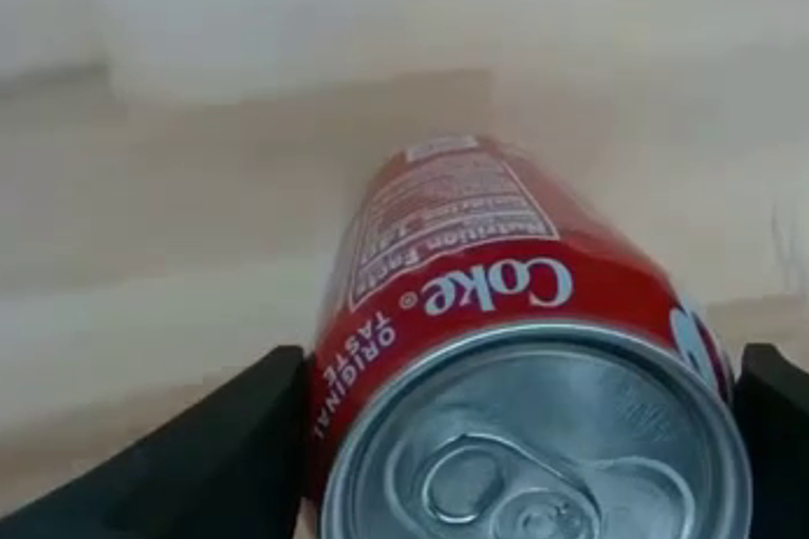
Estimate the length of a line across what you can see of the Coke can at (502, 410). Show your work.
True span ≈ 5.1 cm
Endpoints: (311, 410), (728, 410)
Span in the image = 728 − 311 = 417 px
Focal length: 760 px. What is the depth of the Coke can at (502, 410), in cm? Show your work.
Distance from the camera = focal length × true span ÷ span in the image = 760 × 5.1 ÷ 417 = 9.3 cm
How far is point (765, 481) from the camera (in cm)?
9.1
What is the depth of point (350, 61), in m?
0.194
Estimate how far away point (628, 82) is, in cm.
20.0
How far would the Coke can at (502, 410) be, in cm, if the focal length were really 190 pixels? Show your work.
Distance from the camera = focal length × true span ÷ span in the image = 190 × 5.1 ÷ 417 = 2.3 cm
